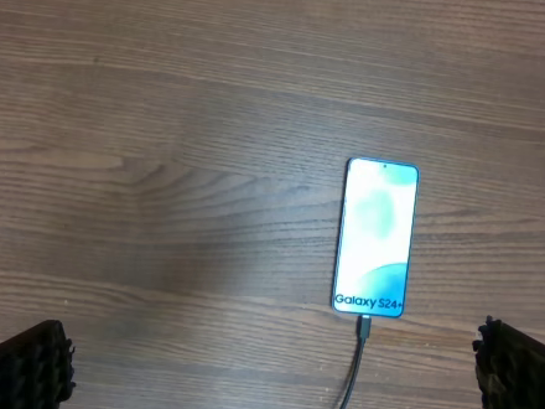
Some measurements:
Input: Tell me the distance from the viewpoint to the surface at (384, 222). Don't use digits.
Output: Forty-one centimetres.
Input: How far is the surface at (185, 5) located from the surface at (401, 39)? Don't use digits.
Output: Twenty-three centimetres.
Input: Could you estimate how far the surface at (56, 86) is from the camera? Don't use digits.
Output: Thirty-eight centimetres.
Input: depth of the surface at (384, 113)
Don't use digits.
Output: Forty-three centimetres.
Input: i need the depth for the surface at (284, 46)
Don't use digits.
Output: Forty-one centimetres.
